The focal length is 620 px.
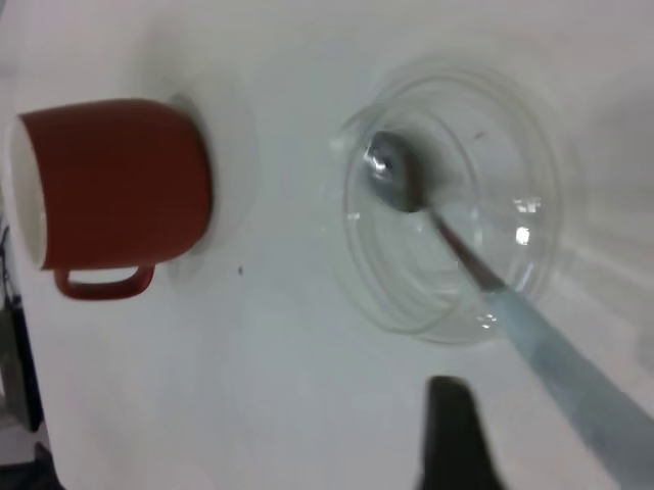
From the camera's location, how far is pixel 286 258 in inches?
11.63

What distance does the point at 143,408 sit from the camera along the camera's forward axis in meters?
0.51

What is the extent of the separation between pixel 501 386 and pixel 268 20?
0.18 meters

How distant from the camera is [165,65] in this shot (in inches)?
14.69

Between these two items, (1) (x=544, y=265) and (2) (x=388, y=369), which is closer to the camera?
(1) (x=544, y=265)

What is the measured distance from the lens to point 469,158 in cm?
19.8

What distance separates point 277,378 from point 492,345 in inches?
5.76

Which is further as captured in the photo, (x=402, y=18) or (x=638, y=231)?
(x=402, y=18)

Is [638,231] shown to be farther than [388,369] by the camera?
No

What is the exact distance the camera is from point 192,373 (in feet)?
1.36

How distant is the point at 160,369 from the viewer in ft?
1.51

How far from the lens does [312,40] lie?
25.4cm

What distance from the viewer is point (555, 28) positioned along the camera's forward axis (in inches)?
6.64

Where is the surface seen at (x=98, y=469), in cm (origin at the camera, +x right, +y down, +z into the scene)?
(-23.6, 23.3, 66.6)

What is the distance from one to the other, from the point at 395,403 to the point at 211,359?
169 millimetres

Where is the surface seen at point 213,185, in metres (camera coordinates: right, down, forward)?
(-0.060, -0.036, 0.346)

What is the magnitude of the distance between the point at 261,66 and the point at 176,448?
299 mm

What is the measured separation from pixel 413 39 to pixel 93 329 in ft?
1.58

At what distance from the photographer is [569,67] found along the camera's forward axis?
0.17m

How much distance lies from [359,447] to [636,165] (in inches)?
6.67

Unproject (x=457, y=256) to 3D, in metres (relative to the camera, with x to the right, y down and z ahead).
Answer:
(0.046, 0.002, 0.209)

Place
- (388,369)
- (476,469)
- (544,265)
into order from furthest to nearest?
(388,369) > (544,265) > (476,469)

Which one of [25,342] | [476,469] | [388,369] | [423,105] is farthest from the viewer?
[25,342]
